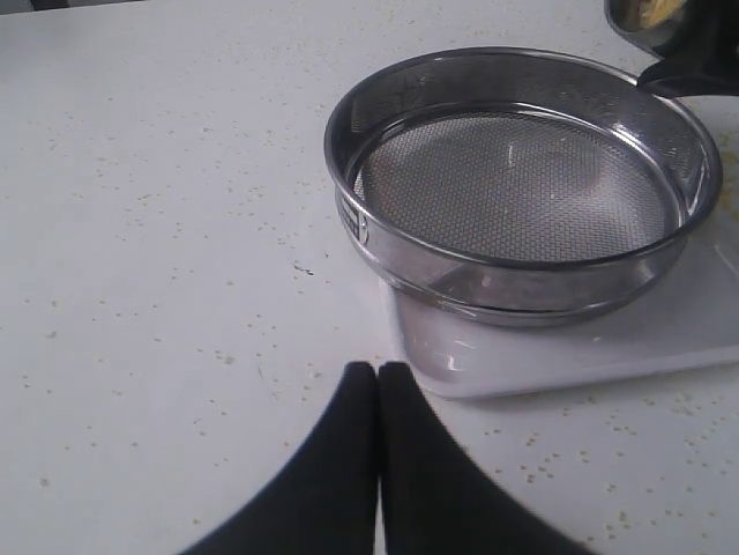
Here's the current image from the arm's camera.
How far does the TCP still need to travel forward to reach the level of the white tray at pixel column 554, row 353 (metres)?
roughly 0.142 m
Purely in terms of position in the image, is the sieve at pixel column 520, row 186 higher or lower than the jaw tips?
higher
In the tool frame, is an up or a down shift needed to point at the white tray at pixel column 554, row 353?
down
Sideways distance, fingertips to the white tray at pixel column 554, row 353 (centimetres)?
right 8.9 cm
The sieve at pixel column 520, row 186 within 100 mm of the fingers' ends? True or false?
false
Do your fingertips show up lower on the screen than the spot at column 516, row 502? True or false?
false
